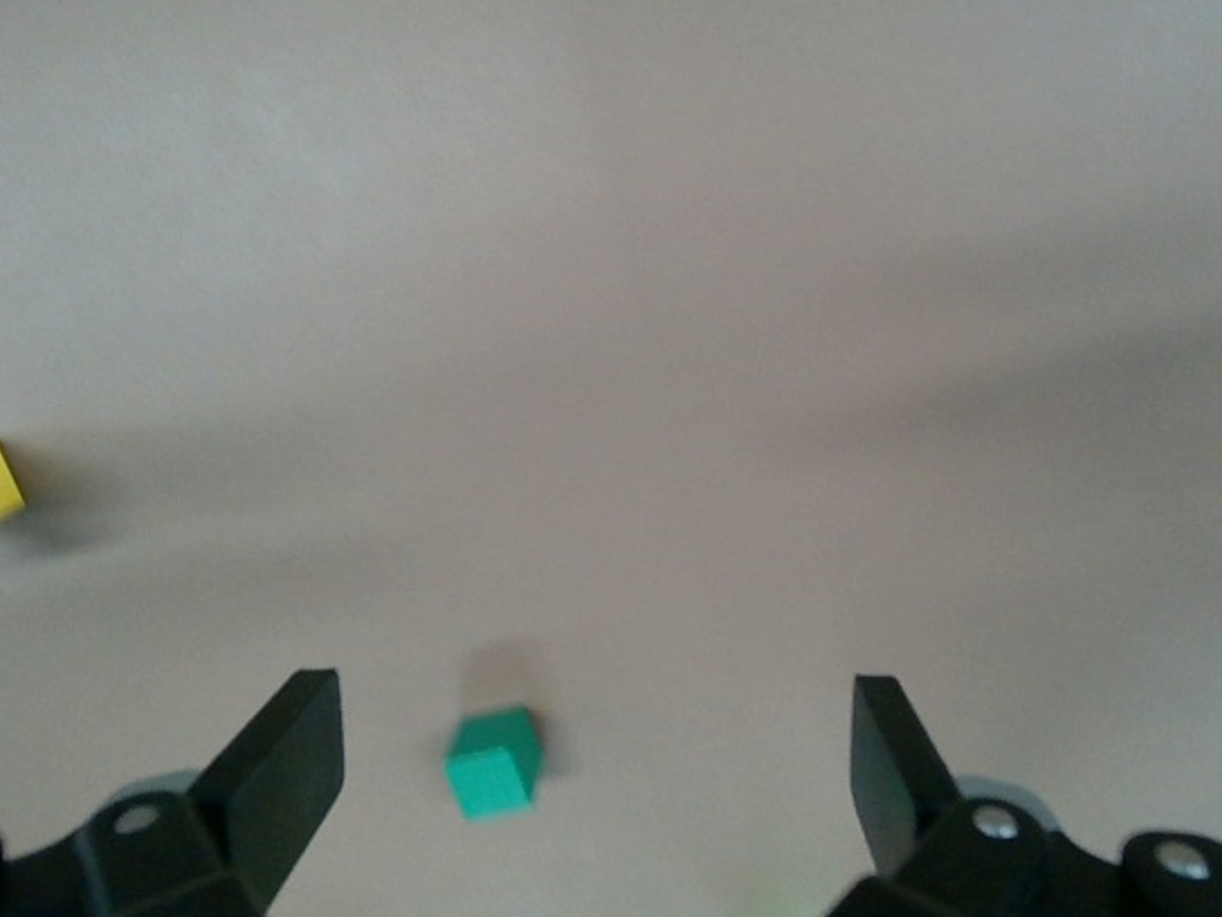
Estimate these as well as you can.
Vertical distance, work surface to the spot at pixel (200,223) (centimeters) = 0.0
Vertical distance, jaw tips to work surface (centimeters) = 38.9
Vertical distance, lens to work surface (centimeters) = 53.2
